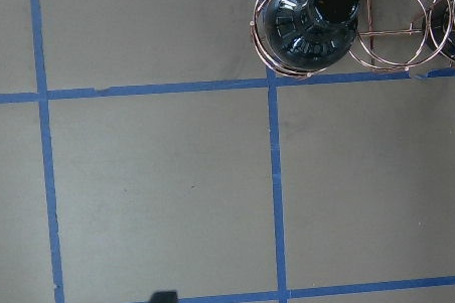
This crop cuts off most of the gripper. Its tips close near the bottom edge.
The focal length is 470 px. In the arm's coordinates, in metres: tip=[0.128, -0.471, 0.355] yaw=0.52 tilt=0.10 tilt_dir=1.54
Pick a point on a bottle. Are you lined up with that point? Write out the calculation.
Bottle: pixel (311, 12)
Going straight down, the gripper lands at: (278, 175)
Gap right in the image ≈ 0.011 m
Gap up in the image ≈ 0.122 m
Image right, in the arm's axes = (cos(yaw), sin(yaw)) = (cos(0.52), sin(0.52)) = (0.868, 0.497)
Image up, in the arm's axes = (-sin(yaw), cos(yaw)) = (-0.497, 0.868)
Move = gap right × image right + gap up × image up = 0.011 × (0.868, 0.497) + 0.122 × (-0.497, 0.868) = (-0.051, 0.111) m
Goal = tip + move = (0.128, -0.471) + (-0.051, 0.111) = (0.077, -0.360) m
Distance to move = √((-0.051)² + 0.111²) = 0.122 m
Lined up (within 0.02 m)? 0.122 ≥ 0.02, so no
